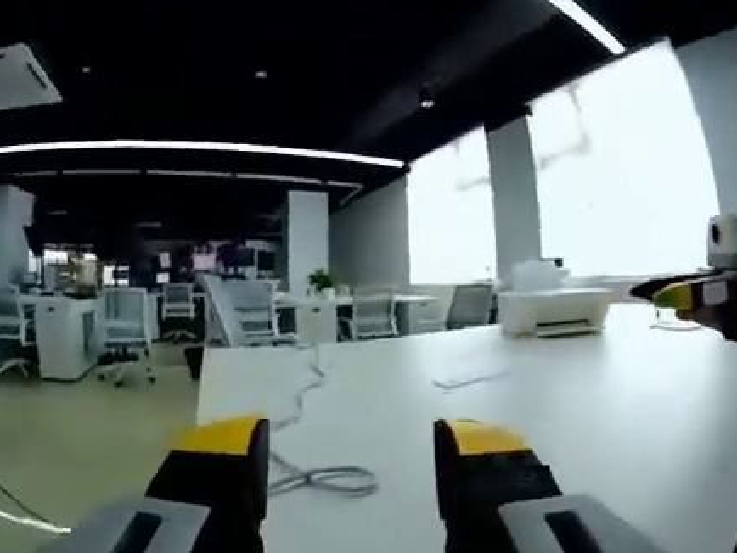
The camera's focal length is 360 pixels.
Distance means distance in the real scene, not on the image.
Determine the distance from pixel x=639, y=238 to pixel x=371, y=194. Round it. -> about 14 feet
